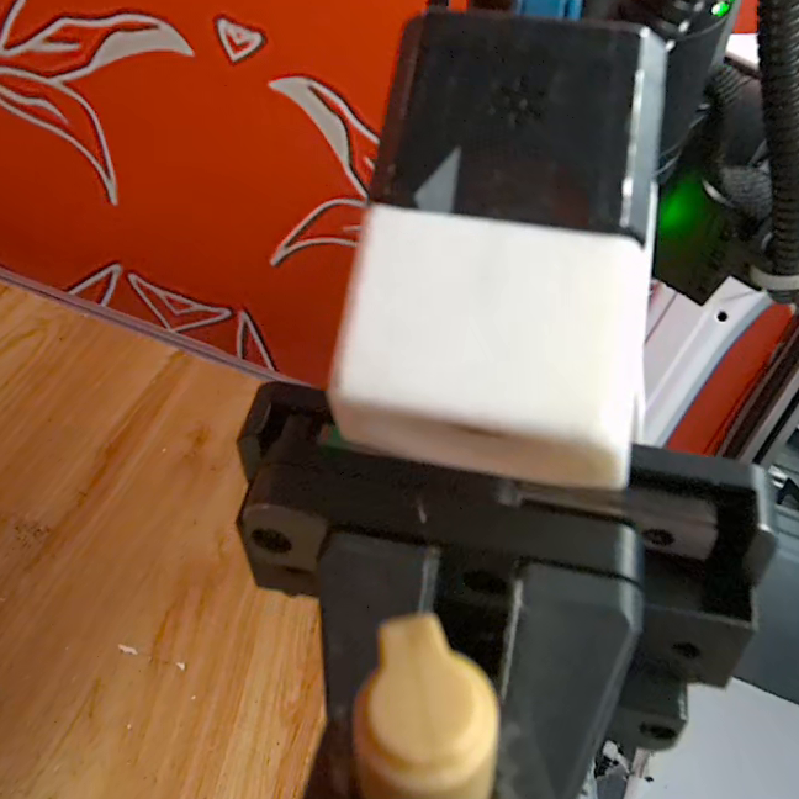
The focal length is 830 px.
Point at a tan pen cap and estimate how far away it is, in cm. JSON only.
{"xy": [427, 699], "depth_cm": 7.2}
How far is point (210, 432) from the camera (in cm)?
67.3
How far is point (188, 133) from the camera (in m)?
0.767
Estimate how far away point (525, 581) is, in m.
0.158
